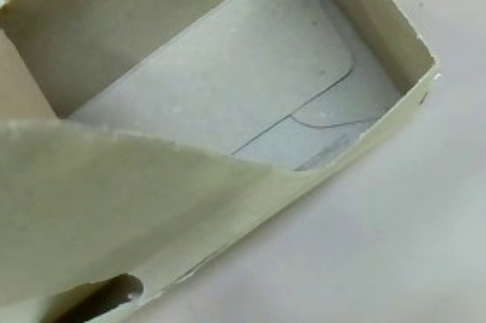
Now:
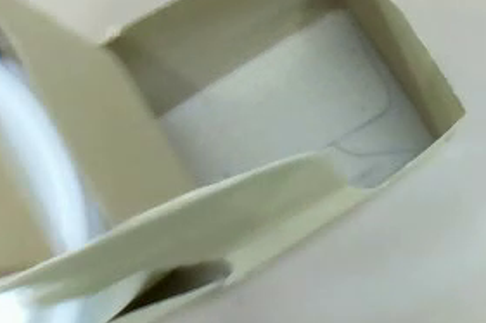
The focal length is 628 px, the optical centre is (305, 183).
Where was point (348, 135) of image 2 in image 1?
[306, 105]
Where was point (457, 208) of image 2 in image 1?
[441, 181]
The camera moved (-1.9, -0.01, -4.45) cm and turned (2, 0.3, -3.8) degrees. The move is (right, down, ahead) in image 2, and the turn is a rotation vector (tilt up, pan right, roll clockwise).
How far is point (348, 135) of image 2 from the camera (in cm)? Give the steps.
In image 1: (306, 105)
Lens distortion: small
Corrected for the turn = (306, 105) rotated by (-2, -0.3, 3.8) degrees = (307, 127)
Disparity in x = 307 - 348 = -41 px
Pixels from centre = 307 - 305 = 2 px
Depth = (focal length × move right - pixels from centre × move ahead) / disparity = (628 × (-1.9) - 2 × (-4.45)) / (-41) = (-1193.2 - (-8.9)) / (-41) = -1184.3 / (-41) = 28.9 cm
